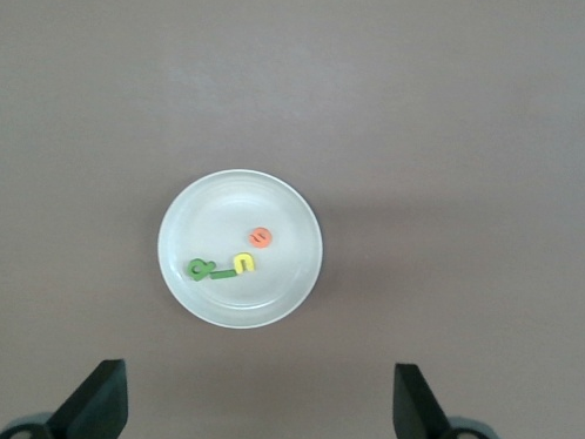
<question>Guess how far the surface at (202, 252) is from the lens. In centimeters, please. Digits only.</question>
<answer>57.4</answer>
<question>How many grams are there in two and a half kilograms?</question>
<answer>There are 2,500 grams in two and a half kilograms.</answer>
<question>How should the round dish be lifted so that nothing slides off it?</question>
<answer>Keep it level</answer>
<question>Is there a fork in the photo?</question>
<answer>No, there is no fork in view.</answer>
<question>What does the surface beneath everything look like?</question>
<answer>Plain, smooth and greyish-brown</answer>
